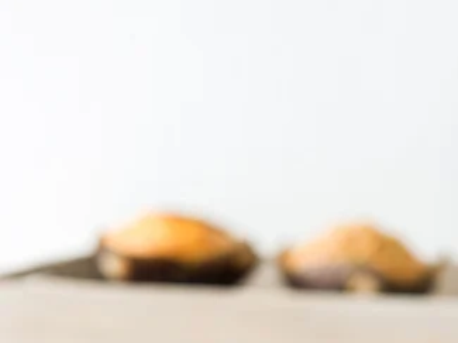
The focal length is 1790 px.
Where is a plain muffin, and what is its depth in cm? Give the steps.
Position in the image: (174, 251)
Edge pixels: (97, 249), (255, 256)
Size in pixels = √((255 - 97)² + (256 - 249)²) = 158 px
True size ≈ 7.8 cm
Distance from the camera = focal length × true size / size in pixels = 1790 × 7.8 / 158 = 88.4 cm
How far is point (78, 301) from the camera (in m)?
0.83
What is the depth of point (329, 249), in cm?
88.3
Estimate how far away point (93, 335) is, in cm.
83.4
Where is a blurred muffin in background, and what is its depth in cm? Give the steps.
Position in the image: (355, 263)
Edge pixels: (278, 257), (437, 268)
Size in pixels = √((437 - 278)² + (268 - 257)²) = 159 px
True size ≈ 7.9 cm
Distance from the camera = focal length × true size / size in pixels = 1790 × 7.9 / 159 = 88.9 cm
